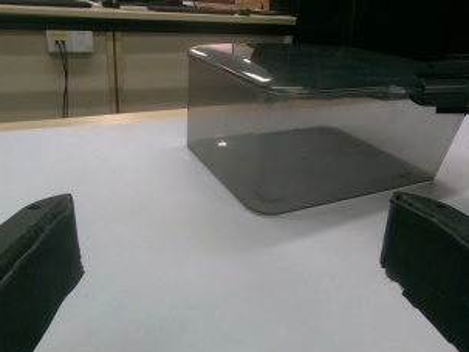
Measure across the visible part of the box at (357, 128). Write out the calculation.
Real size: about 25.5 cm
Edges: (188, 128), (457, 128)
Size in the image = 457 - 188 = 269 px
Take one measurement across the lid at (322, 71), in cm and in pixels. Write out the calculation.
Real size: about 16.7 cm
Edges: (208, 65), (414, 77)
Size in the image = sqrt((414 - 208)^2 + (77 - 65)^2) = 206 px
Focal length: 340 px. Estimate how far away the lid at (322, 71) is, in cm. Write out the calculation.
Depth = focal length * real size / size in the image = 340 * 16.7 / 206 = 27.6 cm
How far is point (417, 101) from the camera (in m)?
0.260
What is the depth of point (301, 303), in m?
0.196
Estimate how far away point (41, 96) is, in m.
1.353
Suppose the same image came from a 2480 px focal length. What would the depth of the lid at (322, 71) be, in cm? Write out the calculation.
Depth = focal length * real size / size in the image = 2480 * 16.7 / 206 = 201.0 cm
